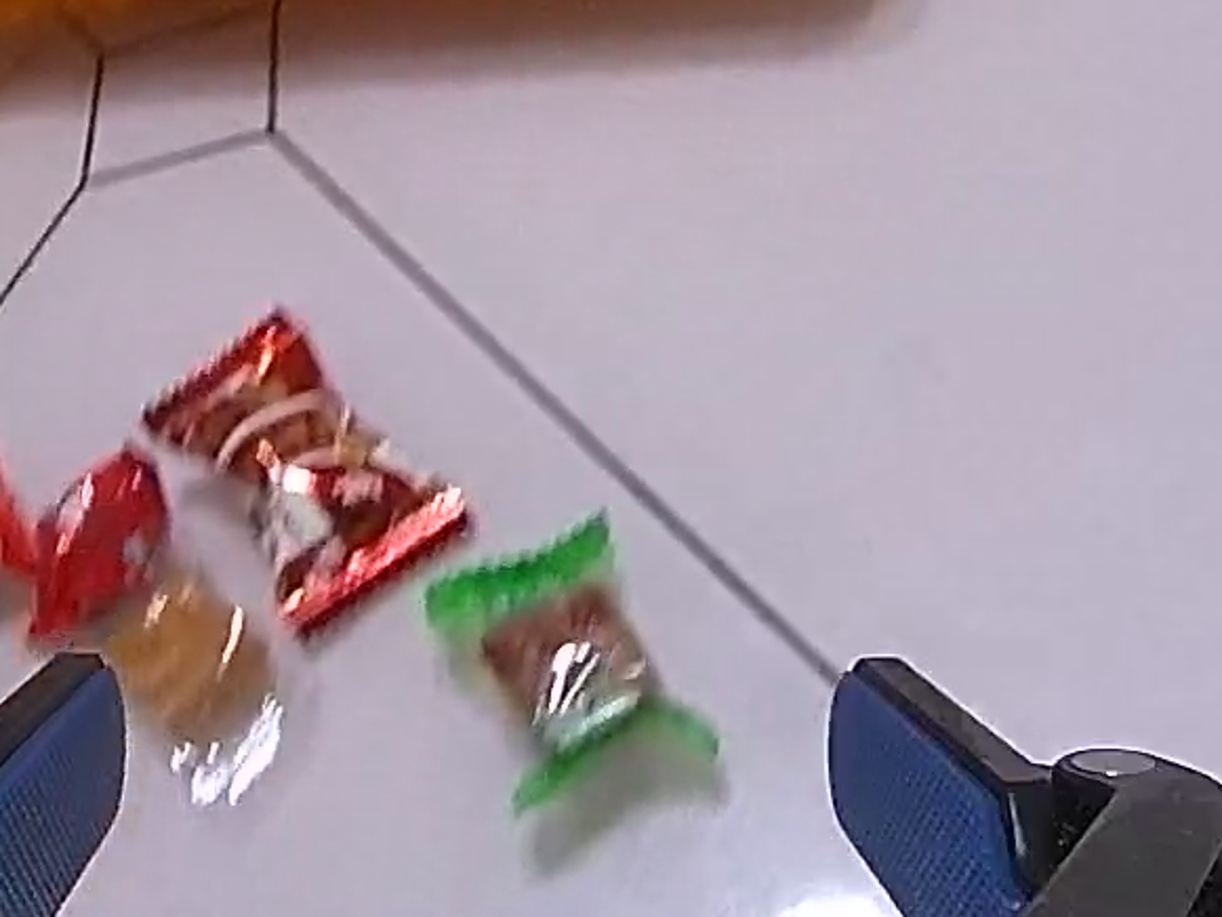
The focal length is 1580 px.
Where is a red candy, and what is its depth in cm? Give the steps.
Pixel: (97, 539)
Edges: (36, 583), (165, 495)
Span in pixels = sqrt((165 - 36)^2 + (583 - 495)^2) = 156 px
Physical span: about 2.6 cm
Depth = focal length * physical span / span in pixels = 1580 * 2.6 / 156 = 26.3 cm
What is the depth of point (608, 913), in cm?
21.1
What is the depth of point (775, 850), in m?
0.21
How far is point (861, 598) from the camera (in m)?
0.23
